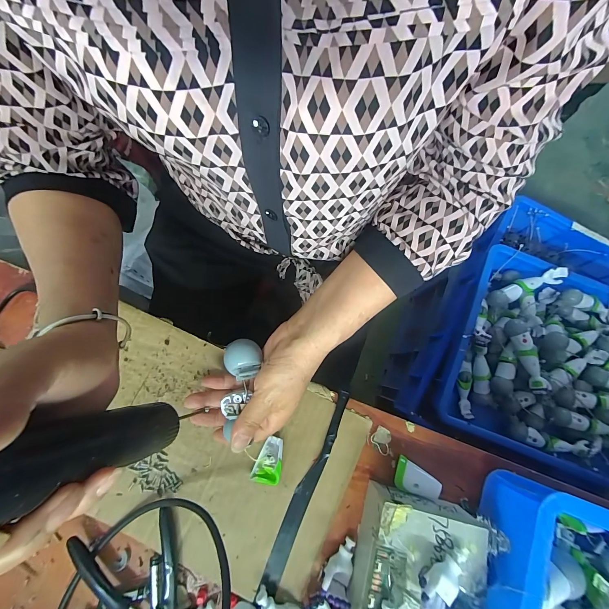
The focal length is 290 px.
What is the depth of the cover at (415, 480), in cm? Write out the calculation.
Edges: (395, 467), (439, 498)
True size ≈ 5.3 cm
Apparent size = sqrt((439 - 395)^2 + (498 - 467)^2) = 54 px
Distance = focal length * true size / apparent size = 290 * 5.3 / 54 = 28.5 cm
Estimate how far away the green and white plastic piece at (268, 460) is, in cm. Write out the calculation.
Edges: (277, 436), (261, 484)
True size ≈ 4.9 cm
Apparent size = sqrt((277 - 261)^2 + (484 - 436)^2) = 51 px
Distance = focal length * true size / apparent size = 290 * 4.9 / 51 = 27.9 cm
